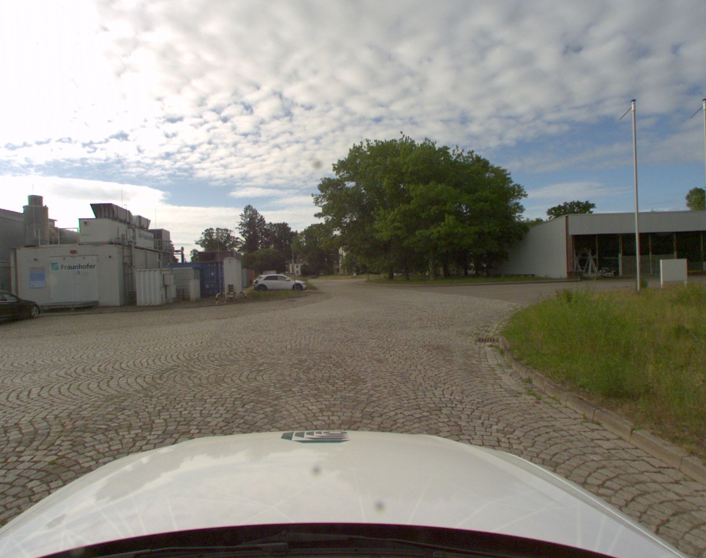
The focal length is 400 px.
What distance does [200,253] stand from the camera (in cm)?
2766

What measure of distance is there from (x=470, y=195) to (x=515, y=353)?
32.9m

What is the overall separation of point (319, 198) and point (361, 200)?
9478 mm

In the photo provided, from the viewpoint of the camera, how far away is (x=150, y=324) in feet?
49.2

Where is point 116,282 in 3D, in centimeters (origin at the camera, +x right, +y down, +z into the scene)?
(-1336, 17, 2139)

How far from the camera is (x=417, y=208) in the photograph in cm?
3866

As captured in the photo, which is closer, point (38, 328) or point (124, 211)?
point (38, 328)

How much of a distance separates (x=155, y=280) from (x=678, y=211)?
1714 inches

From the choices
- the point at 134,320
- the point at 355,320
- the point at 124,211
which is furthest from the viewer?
the point at 124,211

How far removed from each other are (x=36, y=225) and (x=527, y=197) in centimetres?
4601

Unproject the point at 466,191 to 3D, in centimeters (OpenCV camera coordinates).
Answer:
(1169, -910, 4420)

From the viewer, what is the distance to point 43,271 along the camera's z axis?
20.7 metres

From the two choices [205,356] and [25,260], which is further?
[25,260]

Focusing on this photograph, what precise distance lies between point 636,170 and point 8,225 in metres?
31.9

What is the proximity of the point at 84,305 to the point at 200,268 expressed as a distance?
8.88 metres

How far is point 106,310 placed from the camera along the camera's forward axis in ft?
66.1

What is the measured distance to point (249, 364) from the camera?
6.94 m

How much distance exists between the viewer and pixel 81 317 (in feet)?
57.2

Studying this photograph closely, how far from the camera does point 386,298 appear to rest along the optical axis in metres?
23.0

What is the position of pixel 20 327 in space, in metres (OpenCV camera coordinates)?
(-12.89, 1.89, 14.29)

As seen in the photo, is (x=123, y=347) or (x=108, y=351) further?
(x=123, y=347)

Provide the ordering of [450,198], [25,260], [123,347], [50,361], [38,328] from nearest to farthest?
[50,361] < [123,347] < [38,328] < [25,260] < [450,198]

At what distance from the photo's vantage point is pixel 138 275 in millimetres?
21657
